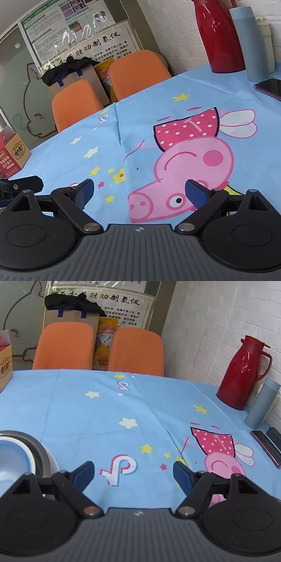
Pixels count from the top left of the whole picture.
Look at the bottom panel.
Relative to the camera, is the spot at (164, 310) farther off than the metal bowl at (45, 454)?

yes

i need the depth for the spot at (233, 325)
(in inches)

roughly 23.5 inches

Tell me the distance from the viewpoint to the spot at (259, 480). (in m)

roughly 0.260 meters

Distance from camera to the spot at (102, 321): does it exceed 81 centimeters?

yes

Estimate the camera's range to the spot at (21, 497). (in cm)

roughly 5.5 centimeters

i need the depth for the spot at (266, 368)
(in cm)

roughly 46.6 centimeters

